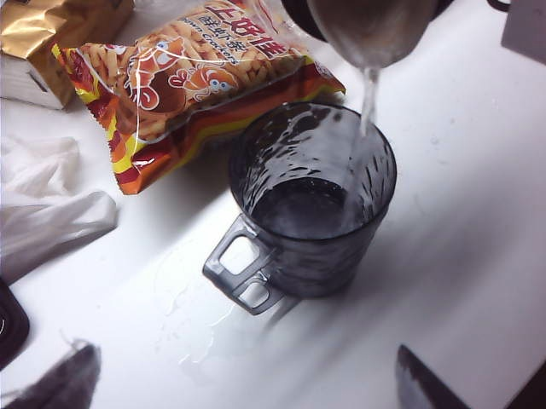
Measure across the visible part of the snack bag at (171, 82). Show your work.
True size ≈ 16.1 cm
Edge pixels: (96, 119), (288, 25)
Size in the image = sqrt((288 - 96)^2 + (119 - 25)^2) = 214 px
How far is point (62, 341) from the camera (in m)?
0.236
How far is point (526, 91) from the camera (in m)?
0.318
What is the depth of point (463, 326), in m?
0.233
